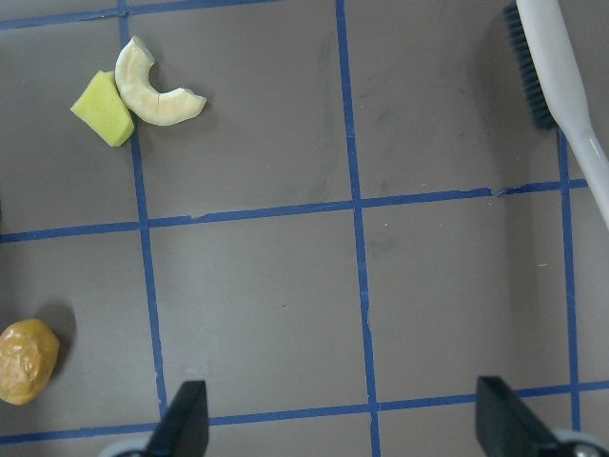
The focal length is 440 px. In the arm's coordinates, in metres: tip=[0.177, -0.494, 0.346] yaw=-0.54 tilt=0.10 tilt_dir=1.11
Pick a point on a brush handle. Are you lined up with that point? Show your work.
Brush handle: pixel (588, 152)
Where the gripper would land: (320, 279)
Gap right in the image ~ 0.270 m
Gap up in the image ~ 0.131 m
Image right, in the arm's axes = (cos(yaw), sin(yaw)) = (cos(-0.54), sin(-0.54)) = (0.858, -0.514)
Image up, in the arm's axes = (-sin(yaw), cos(yaw)) = (0.514, 0.858)
Move = gap right * image right + gap up * image up = 0.270 * (0.858, -0.514) + 0.131 * (0.514, 0.858) = (0.299, -0.026) m
Goal = tip + move = (0.177, -0.494) + (0.299, -0.026) = (0.476, -0.520) m
Length of the move = sqrt(0.299**2 + (-0.026)**2) = 0.300 m
Lined up (within 0.02 m)? 0.300 >= 0.02, so no
